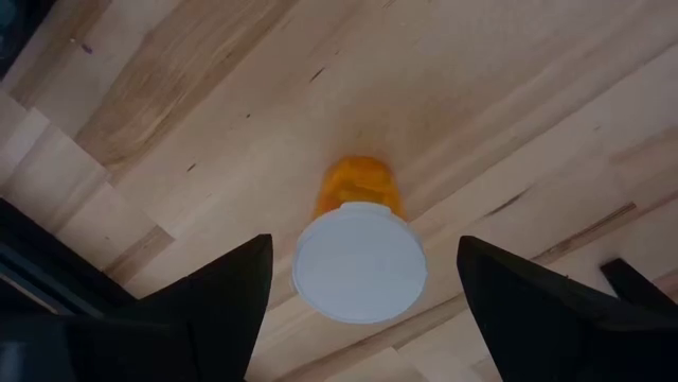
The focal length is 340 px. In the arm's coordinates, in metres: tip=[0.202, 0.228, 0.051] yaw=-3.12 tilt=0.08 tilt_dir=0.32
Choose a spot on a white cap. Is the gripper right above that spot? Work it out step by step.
White cap: at (358, 272)
Going straight down, the gripper lands at: (372, 254)
Offset right in the picture: about -0.004 m
Offset up in the picture: about -0.006 m
Picture right, in the arm's axes = (cos(yaw), sin(yaw)) = (cos(-3.12), sin(-3.12)) = (-1.000, -0.022)
Picture up, in the arm's axes = (-sin(yaw), cos(yaw)) = (0.022, -1.000)
Move = offset right * picture right + offset up * picture up = -0.004 * (-1.000, -0.022) + (-0.006) * (0.022, -1.000) = (0.004, 0.006) m
Target = tip + move = (0.202, 0.228) + (0.004, 0.006) = (0.206, 0.234) m
Length of the move = sqrt(0.004^2 + 0.006^2) = 0.007 m
Lined up (within 0.02 m)? 0.007 < 0.02, so yes
